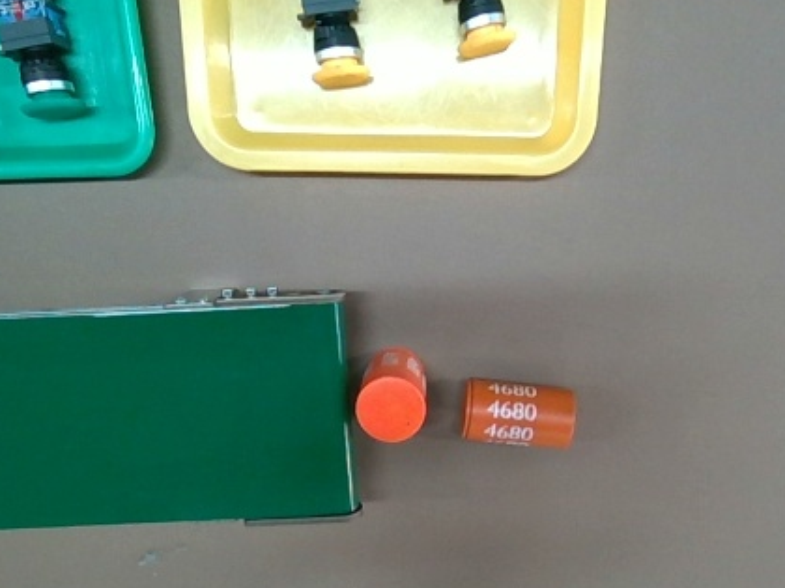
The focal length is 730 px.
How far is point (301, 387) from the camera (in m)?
0.484
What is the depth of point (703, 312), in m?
0.542
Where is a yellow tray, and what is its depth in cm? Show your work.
Pixel: (516, 111)
Opposite edges: (185, 65), (599, 65)
Size in pixels = 599 - 185 = 414 px
Physical size: about 26.5 cm
Depth = focal length * physical size / size in pixels = 730 * 26.5 / 414 = 46.7 cm
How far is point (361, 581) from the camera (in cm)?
60.8
